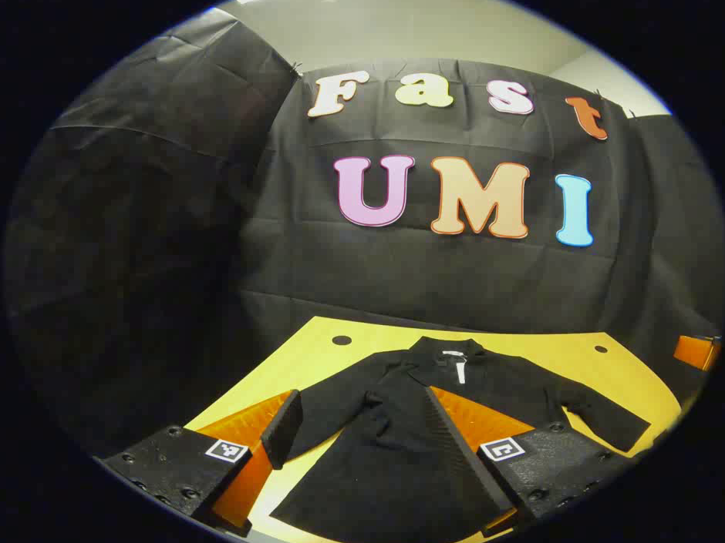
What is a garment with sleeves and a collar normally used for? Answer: It is worn to cover the body.
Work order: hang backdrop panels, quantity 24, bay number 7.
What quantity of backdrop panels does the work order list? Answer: 24 panels
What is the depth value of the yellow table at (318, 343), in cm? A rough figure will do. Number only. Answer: 56
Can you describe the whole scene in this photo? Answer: A dark long-sleeved garment lies spread out on a yellow table, with a gripper's black and orange fingers reaching in from the bottom. Behind it hangs a black cloth backdrop with colourful letters on it. The view is rounded, with dark corners like those of a fisheye lens.
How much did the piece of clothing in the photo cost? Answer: The photo can't tell us that.
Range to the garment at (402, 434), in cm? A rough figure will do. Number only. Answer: 27
